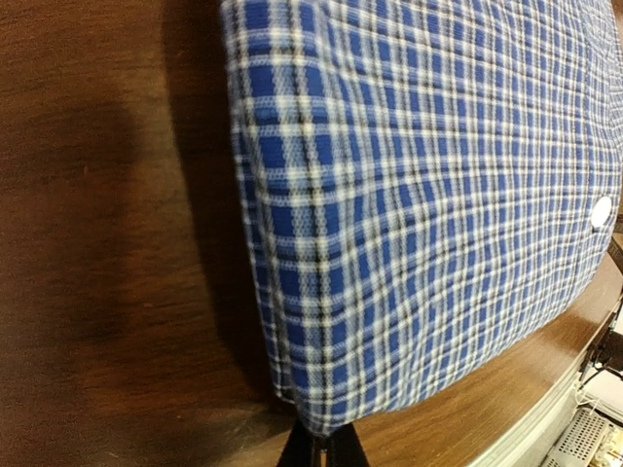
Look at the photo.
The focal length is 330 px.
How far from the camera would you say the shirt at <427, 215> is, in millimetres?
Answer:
Somewhere near 73 mm.
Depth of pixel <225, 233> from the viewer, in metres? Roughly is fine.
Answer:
Estimated at 0.07 m.
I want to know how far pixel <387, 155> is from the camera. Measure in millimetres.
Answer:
It's about 64 mm away.
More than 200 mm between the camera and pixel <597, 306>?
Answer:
yes
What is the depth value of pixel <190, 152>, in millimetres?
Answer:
61 mm from the camera.
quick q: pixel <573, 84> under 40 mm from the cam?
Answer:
no
